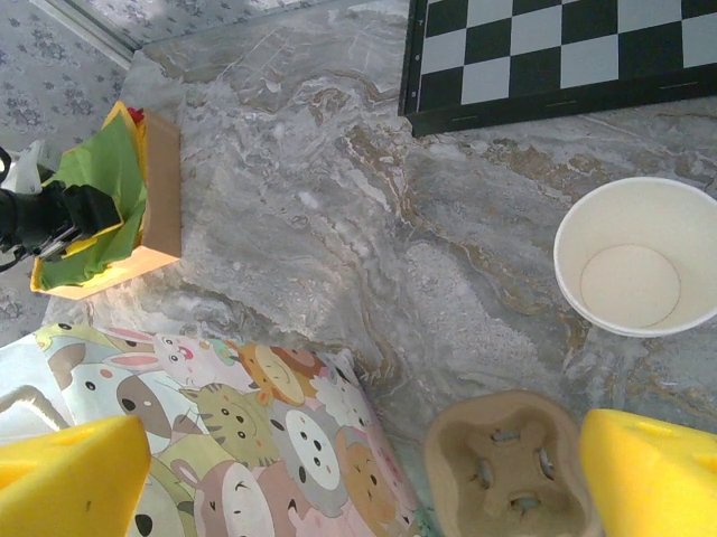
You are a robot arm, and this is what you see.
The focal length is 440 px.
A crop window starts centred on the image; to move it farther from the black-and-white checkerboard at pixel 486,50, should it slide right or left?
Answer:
left
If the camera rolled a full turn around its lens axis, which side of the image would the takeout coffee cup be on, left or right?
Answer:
right
